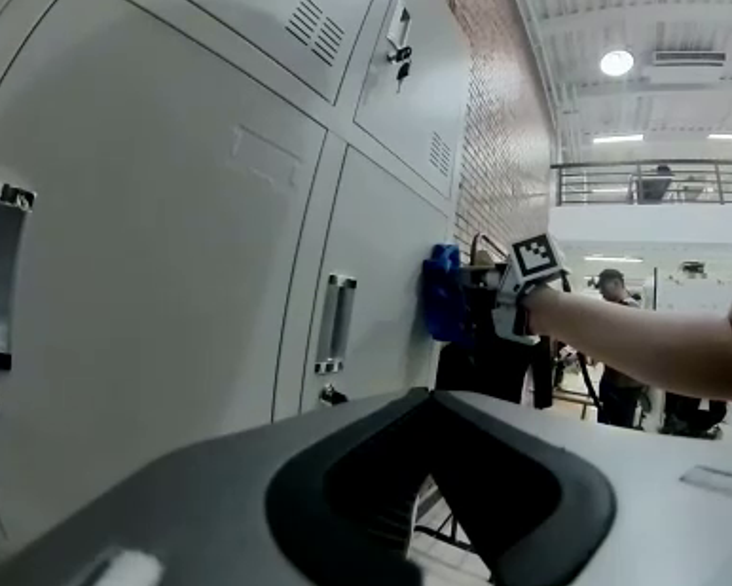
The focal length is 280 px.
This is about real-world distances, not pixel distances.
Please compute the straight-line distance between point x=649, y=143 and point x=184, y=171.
About 6975 mm, straight-line.
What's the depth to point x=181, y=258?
Its depth is about 199 mm.
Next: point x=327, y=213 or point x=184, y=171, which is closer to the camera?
That would be point x=184, y=171.
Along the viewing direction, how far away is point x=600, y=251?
Maybe 4134 mm.
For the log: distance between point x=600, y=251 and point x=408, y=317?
Roughly 5660 mm.
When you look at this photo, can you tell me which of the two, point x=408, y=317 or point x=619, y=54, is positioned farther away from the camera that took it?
Point x=619, y=54 is further.
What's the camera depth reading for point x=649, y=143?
Roughly 3371 mm.
